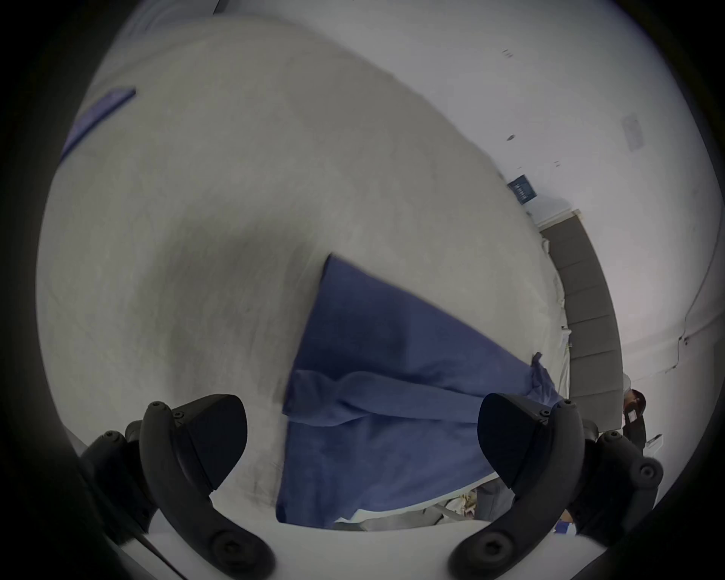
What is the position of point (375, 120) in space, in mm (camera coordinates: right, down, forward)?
(19, -269, 267)

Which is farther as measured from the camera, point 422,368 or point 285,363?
point 422,368

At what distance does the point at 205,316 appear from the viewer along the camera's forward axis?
0.103m

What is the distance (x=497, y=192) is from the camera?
0.562 m

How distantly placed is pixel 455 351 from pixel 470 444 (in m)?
0.115

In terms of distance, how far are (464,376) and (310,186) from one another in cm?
25.1

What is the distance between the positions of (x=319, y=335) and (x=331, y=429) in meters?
0.067

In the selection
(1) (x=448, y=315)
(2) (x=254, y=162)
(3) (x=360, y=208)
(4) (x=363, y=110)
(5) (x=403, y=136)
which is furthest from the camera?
(5) (x=403, y=136)

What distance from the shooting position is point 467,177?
41.7 cm

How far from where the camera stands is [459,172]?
39.3cm

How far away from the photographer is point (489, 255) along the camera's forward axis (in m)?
0.345

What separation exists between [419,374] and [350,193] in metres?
0.180

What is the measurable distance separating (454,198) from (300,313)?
32.3cm

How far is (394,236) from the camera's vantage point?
20.9 cm

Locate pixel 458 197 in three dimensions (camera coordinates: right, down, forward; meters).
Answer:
(0.170, -0.168, 0.336)

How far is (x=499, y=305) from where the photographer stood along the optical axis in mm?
321

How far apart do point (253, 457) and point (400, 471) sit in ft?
0.399

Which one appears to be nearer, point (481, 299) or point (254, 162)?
point (254, 162)

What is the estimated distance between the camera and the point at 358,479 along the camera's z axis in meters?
0.119

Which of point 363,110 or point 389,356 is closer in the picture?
point 389,356

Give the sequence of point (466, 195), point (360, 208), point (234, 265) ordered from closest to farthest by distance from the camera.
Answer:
point (234, 265) → point (360, 208) → point (466, 195)

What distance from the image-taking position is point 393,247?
20.3 cm

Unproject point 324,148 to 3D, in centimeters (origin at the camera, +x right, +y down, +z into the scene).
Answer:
(-4.1, -14.9, 19.0)
